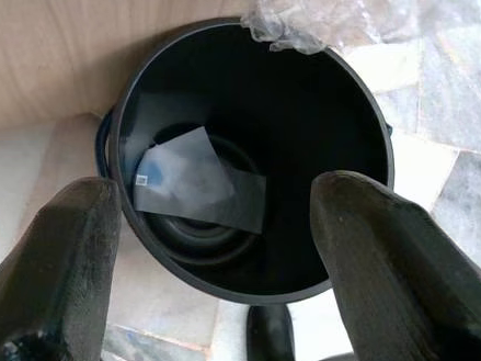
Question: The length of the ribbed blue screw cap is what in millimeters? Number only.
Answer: Can't see any ribbed blue screw cap.

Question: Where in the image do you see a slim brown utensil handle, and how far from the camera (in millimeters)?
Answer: Not in view.

